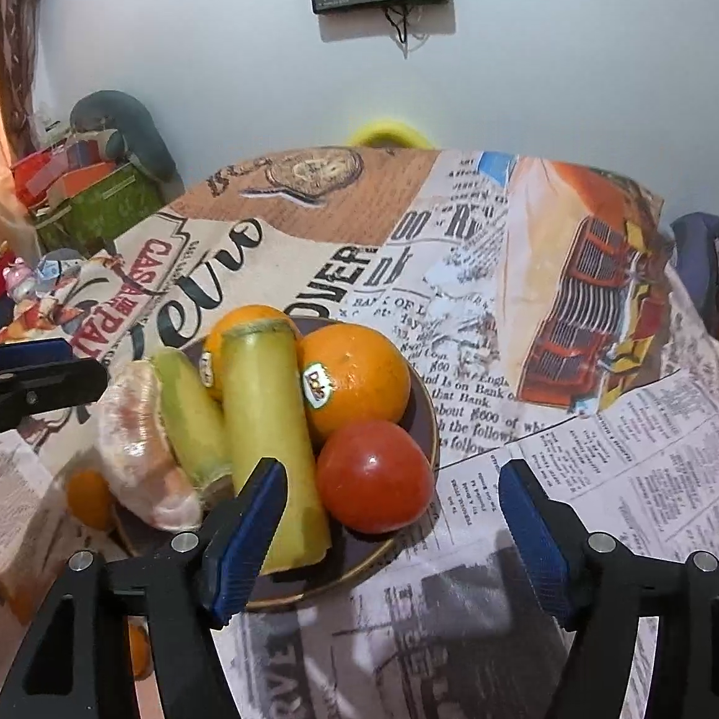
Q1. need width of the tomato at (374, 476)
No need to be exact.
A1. Approximately 46mm

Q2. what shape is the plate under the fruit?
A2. round

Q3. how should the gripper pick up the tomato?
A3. Close slowly around its sides with light force so the skin doesn't split.

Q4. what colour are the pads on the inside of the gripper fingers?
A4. dark blue

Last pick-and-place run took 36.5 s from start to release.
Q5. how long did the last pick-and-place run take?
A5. 36.5 s

